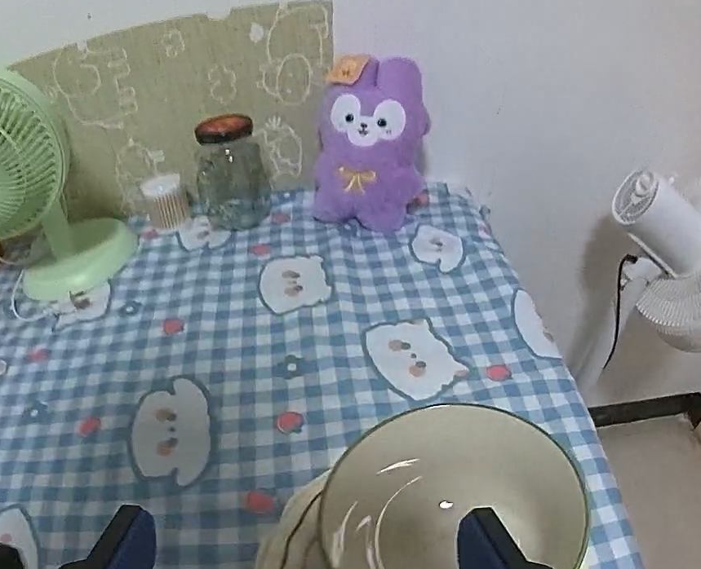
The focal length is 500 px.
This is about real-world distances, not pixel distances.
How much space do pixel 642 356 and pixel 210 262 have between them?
1.023 m

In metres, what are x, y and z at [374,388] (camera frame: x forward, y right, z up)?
(0.427, 0.021, -0.089)

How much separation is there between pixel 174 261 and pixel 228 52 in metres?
0.281

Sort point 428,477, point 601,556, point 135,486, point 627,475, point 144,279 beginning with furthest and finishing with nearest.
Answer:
point 627,475
point 144,279
point 135,486
point 601,556
point 428,477

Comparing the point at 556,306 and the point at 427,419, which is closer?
the point at 427,419

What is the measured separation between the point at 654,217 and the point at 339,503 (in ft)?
1.930

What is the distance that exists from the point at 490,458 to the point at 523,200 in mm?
615

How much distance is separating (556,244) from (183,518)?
2.435 feet

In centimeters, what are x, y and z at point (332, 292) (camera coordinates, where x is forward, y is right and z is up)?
(52.6, -1.9, -0.8)

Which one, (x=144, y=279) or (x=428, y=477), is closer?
(x=428, y=477)

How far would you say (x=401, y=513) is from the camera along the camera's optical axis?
0.738 ft

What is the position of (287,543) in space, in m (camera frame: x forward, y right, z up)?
(0.268, -0.036, -0.153)

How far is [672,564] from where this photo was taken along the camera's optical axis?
896 millimetres

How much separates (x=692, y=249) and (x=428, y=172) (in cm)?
40.2

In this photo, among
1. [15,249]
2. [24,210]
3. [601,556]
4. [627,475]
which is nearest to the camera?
[601,556]

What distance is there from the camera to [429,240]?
0.602 m

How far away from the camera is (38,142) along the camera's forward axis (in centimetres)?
41.3

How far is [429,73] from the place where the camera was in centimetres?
63.7

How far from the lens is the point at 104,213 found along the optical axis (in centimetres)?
69.1

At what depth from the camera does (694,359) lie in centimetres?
110.4

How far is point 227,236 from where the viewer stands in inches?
24.94

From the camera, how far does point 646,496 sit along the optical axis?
41.53 inches

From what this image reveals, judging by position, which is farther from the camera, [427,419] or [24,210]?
[24,210]
